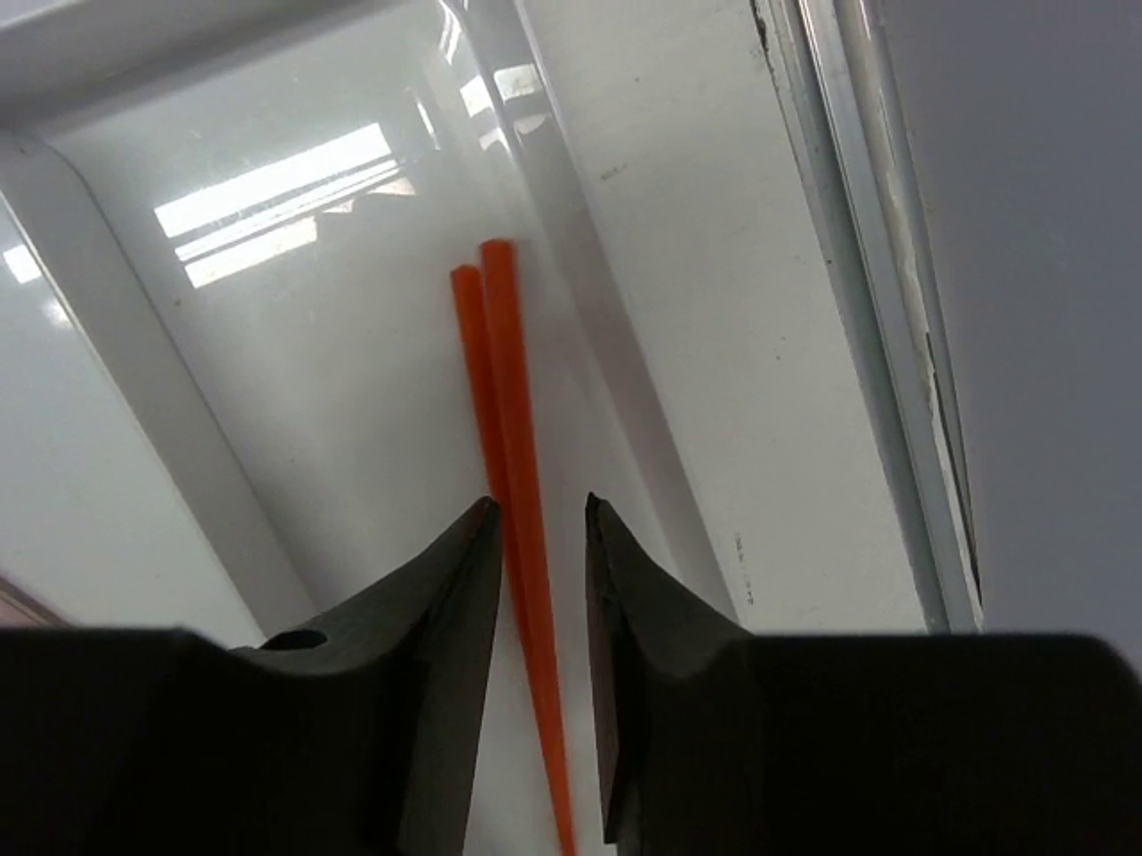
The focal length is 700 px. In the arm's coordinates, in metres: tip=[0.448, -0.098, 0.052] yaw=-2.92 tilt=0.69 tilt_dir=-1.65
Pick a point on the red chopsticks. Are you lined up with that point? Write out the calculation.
Red chopsticks: at (502, 341)
Going straight down, the gripper lands at: (518, 476)
Gap right in the picture: about -0.003 m
Gap up in the picture: about 0.035 m
Picture right, in the arm's axes = (cos(yaw), sin(yaw)) = (cos(-2.92), sin(-2.92)) = (-0.976, -0.220)
Picture up, in the arm's axes = (-sin(yaw), cos(yaw)) = (0.220, -0.976)
Move = gap right * picture right + gap up * picture up = -0.003 * (-0.976, -0.220) + 0.035 * (0.220, -0.976) = (0.011, -0.034) m
Target = tip + move = (0.448, -0.098) + (0.011, -0.034) = (0.459, -0.132) m
Length of the move = sqrt(0.011^2 + (-0.034)^2) = 0.036 m
Lined up (within 0.02 m)? 0.036 >= 0.02, so no
